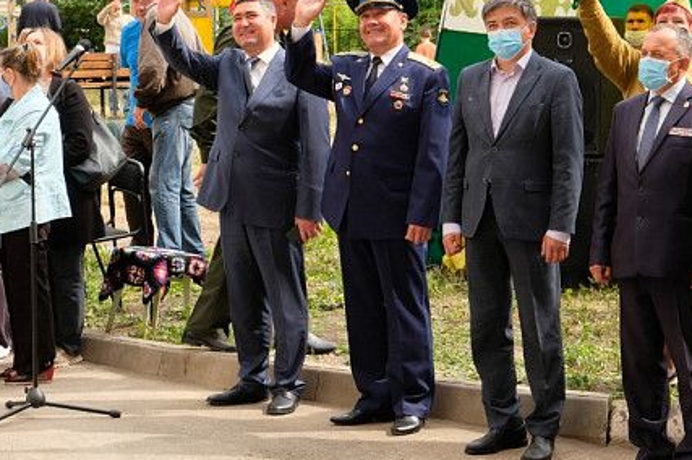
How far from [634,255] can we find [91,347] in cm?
486

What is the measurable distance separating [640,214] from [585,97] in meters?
4.94

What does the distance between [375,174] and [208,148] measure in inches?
99.2

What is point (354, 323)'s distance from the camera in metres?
9.65

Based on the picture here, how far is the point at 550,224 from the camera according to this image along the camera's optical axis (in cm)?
853

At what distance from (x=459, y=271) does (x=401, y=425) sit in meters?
4.55

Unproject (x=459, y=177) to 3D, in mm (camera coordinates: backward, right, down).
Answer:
(-8908, 509, -236)

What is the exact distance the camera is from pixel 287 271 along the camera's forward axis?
1005cm

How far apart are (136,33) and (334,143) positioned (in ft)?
18.2

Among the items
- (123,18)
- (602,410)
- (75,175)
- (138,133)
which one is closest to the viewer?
(602,410)

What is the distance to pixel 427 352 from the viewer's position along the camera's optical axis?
9466mm

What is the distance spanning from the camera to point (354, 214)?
30.8ft

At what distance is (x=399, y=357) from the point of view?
9459mm

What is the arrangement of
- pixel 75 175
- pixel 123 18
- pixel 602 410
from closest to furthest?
pixel 602 410
pixel 75 175
pixel 123 18

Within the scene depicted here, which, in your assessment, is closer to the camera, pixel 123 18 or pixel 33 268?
pixel 33 268

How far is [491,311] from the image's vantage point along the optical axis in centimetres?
884

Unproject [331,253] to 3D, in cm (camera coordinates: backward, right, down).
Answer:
(-1536, -11, 18)

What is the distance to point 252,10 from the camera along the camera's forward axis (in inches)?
396

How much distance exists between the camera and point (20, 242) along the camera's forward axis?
10838 mm

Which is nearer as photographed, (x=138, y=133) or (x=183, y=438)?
(x=183, y=438)

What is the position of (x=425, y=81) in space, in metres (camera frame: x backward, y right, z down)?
(-9.29, 0.37, -0.69)

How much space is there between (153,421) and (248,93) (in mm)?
1711

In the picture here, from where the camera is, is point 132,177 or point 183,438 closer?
point 183,438
